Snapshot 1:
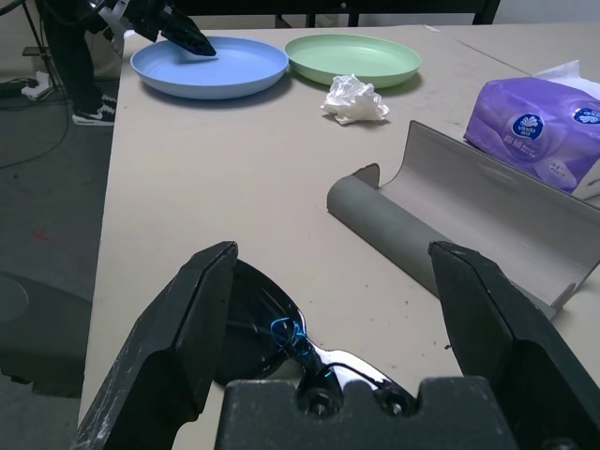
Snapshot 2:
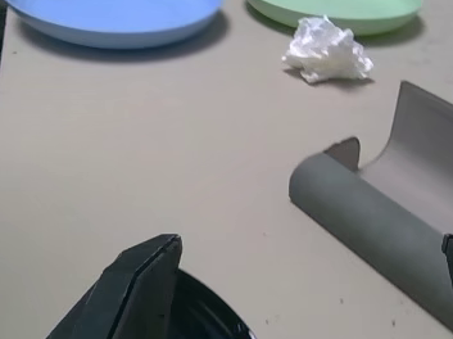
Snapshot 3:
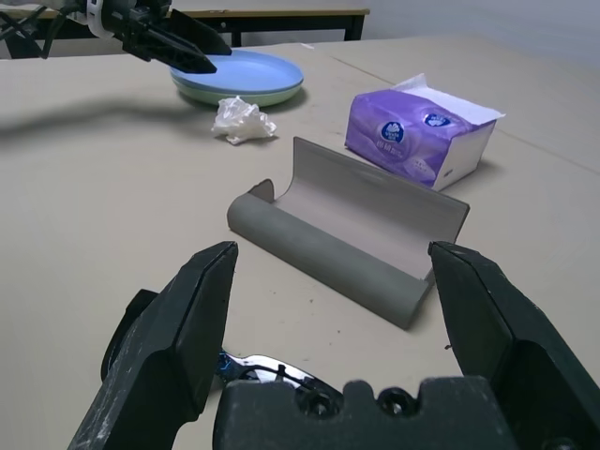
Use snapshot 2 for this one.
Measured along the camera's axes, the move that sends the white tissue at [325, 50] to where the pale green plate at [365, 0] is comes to 64mm to the right, 108mm up and 166mm forward.
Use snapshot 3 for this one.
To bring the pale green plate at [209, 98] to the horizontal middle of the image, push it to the right.
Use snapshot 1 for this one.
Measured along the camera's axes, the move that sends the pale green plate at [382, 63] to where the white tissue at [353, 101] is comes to 68mm to the left, 110mm down and 162mm back.
